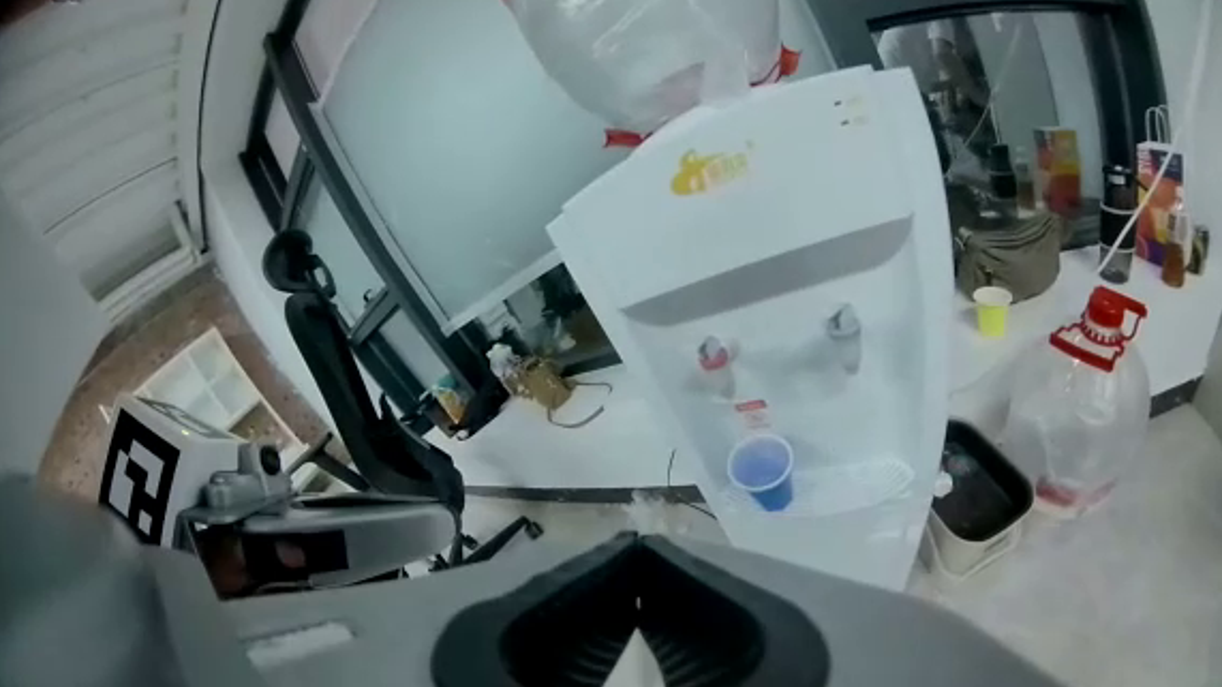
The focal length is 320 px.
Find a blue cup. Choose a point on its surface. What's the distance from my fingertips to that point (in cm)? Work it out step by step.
Where the fingertips would meet: pixel (612, 530), depth ≈ 10.7 cm
Blue cup: pixel (762, 461), depth ≈ 35.2 cm
Forward = object depth - fingertip depth = 35.2 - 10.7 = 24.5 cm
Right of the fingertips ≈ 15.7 cm
Down from the fingertips ≈ 4.2 cm
Distance = √(forward² + right² + down²) = √(24.5² + 15.7² + 4.2²) = 29.4 cm
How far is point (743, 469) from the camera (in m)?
0.355
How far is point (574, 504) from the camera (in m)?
1.214
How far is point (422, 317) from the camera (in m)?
1.271
